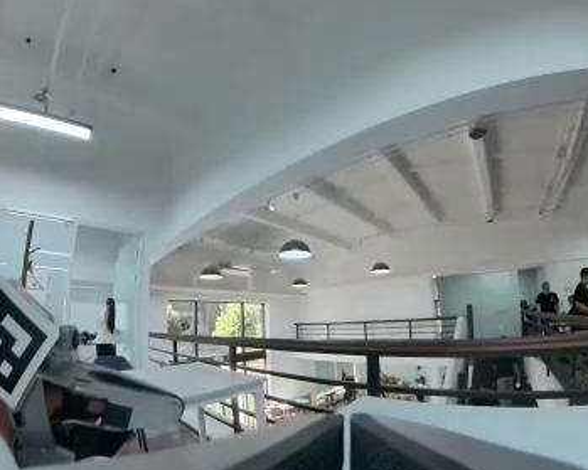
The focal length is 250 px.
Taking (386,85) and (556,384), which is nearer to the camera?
(386,85)

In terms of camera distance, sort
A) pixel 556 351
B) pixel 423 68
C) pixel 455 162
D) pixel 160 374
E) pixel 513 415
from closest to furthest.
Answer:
pixel 513 415, pixel 556 351, pixel 423 68, pixel 160 374, pixel 455 162

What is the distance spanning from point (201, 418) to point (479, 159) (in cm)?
509.6

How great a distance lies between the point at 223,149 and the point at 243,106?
47.9 centimetres

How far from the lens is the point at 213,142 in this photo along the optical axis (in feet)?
9.910

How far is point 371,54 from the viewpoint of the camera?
5.188ft

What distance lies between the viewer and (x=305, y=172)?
6.182 feet

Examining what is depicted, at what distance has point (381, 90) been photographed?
4.682ft

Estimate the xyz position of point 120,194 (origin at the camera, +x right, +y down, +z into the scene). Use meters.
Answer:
(-2.468, -0.646, 3.480)

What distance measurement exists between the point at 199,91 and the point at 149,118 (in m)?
0.854

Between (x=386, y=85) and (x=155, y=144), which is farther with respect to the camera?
(x=155, y=144)

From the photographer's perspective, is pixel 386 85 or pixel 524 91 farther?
pixel 386 85

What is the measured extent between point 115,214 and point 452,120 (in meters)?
4.006

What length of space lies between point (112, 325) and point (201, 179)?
3104 mm

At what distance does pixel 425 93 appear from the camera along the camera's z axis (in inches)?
47.43

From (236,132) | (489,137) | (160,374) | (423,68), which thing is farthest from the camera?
(489,137)

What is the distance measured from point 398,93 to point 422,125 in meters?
0.229

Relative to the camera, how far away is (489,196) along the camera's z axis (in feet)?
14.868

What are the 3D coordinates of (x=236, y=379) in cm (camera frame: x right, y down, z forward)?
(-38.8, 87.8, 142.8)

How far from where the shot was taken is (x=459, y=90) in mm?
1070

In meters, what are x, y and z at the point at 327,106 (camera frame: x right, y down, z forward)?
(0.206, -0.890, 1.725)

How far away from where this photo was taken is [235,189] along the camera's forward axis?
2326 mm

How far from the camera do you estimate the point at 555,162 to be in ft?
10.178
